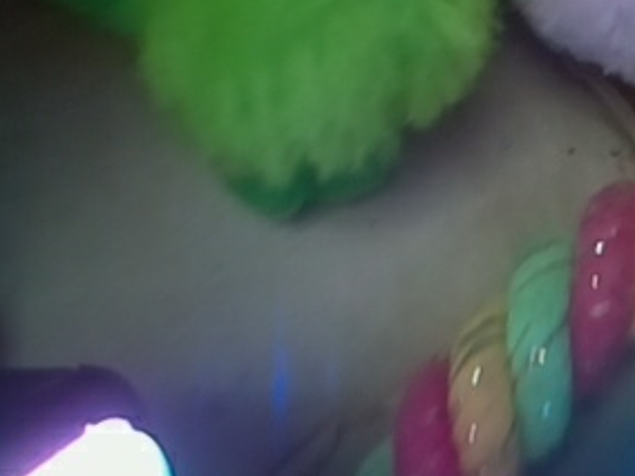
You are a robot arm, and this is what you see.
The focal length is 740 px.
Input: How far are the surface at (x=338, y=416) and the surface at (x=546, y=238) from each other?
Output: 3.9 cm
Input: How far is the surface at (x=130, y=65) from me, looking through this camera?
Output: 10.8 cm
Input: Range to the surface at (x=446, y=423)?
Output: 8.8 cm
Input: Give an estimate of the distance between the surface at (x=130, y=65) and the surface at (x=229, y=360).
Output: 4.4 cm
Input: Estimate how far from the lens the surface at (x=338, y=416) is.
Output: 10.5 cm
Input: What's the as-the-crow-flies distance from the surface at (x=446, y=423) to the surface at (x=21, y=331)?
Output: 6.0 cm
